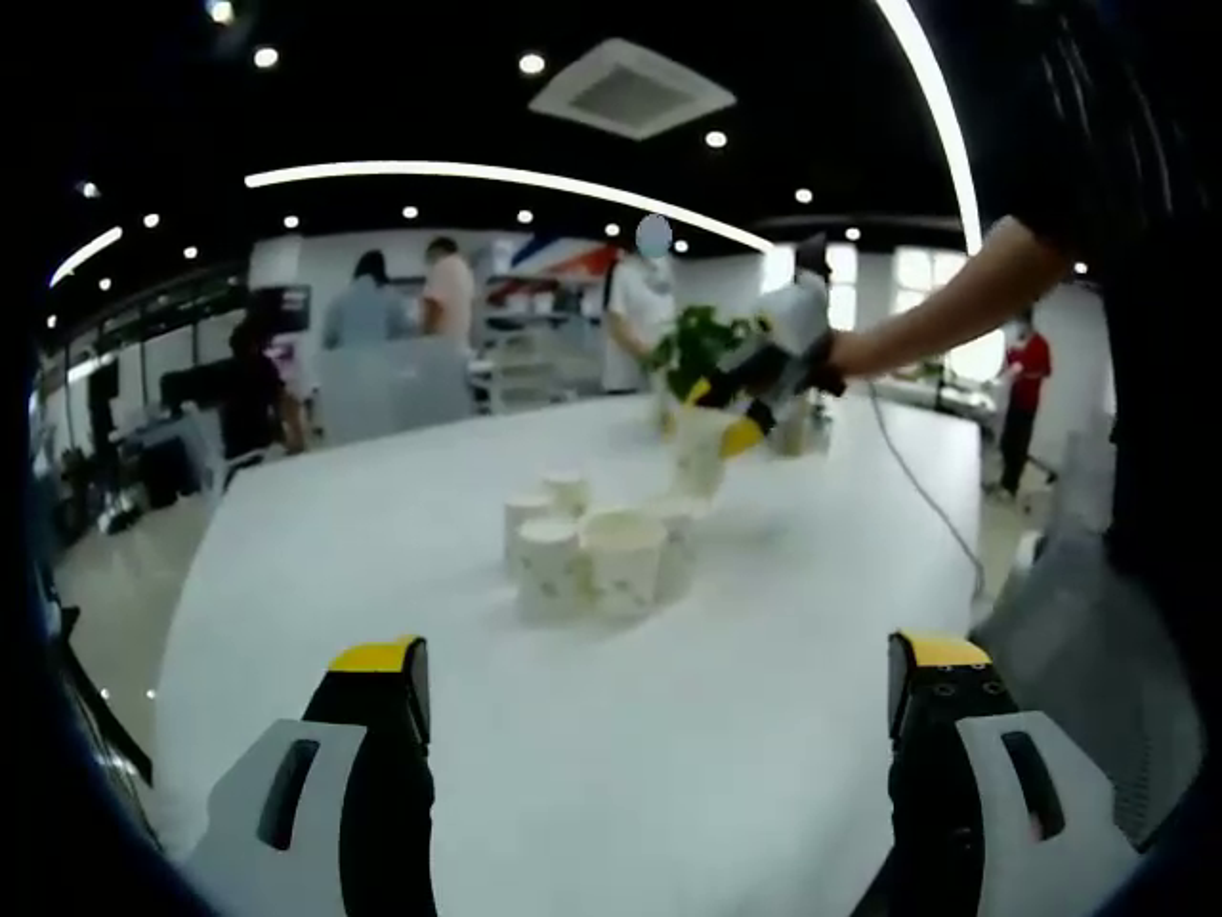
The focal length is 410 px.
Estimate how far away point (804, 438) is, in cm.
86.0
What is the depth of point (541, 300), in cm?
491.6
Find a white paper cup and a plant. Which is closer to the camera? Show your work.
White paper cup: at (621, 539), depth ≈ 34.7 cm
Plant: at (690, 352), depth ≈ 82.8 cm
Depths: 34.7 < 82.8
Answer: white paper cup
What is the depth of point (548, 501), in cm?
40.9
